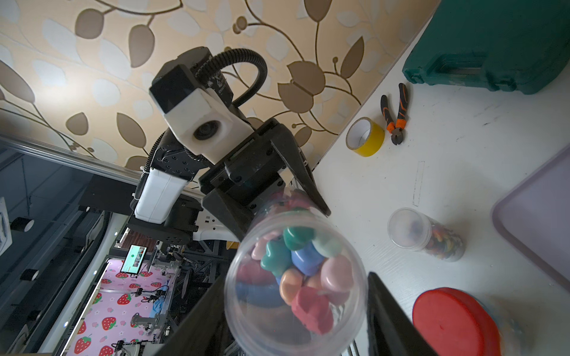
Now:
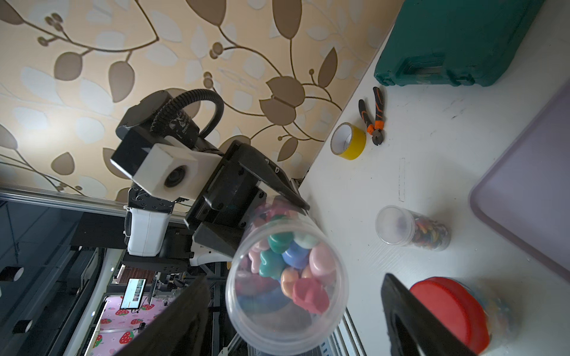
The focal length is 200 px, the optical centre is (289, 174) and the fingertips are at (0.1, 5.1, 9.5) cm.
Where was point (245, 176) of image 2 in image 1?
[271, 158]
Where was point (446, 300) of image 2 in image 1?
[458, 313]
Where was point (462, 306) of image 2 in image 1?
[476, 322]
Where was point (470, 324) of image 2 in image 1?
[483, 342]
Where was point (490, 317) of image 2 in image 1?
[503, 338]
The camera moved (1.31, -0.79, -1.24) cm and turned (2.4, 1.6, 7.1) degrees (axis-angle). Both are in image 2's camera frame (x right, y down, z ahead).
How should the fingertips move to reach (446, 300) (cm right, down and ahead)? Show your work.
In image 1: (458, 313)
Lens distortion: small
Corrected for the turn = (458, 313) rotated by (-2.4, -1.6, -7.1) degrees = (469, 300)
Parallax in x = 469 − 446 = 23 px
Pixels from centre = 469 − 289 = 180 px
Depth = (focal length × move right − pixels from centre × move ahead) / parallax = (200 × 1.31 − 180 × (-1.24)) / 23 = (262 − (-223.2)) / 23 = 485.2 / 23 = 21.1 cm
Right of the camera ≈ 16.5 cm
Down from the camera ≈ 12.5 cm
From the fingertips = (right, down, depth) − fingertips = (16.5, 12.5, 21.1) − (0.1, 5.1, 9.5) = (16.4, 7.4, 11.6) cm
Between the fingers? no
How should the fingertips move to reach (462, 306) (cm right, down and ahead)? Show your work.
In image 1: (476, 322)
Lens distortion: small
Corrected for the turn = (476, 322) rotated by (-2.4, -1.6, -7.1) degrees = (488, 307)
Parallax in x = 488 − 462 = 26 px
Pixels from centre = 488 − 289 = 199 px
Depth = (focal length × move right − pixels from centre × move ahead) / parallax = (200 × 1.31 − 199 × (-1.24)) / 26 = (262 − (-246.76)) / 26 = 508.76 / 26 = 19.6 cm
Right of the camera ≈ 17.0 cm
Down from the camera ≈ 12.2 cm
From the fingertips = (right, down, depth) − fingertips = (17.0, 12.2, 19.6) − (0.1, 5.1, 9.5) = (16.9, 7.1, 10.1) cm
Between the fingers? no
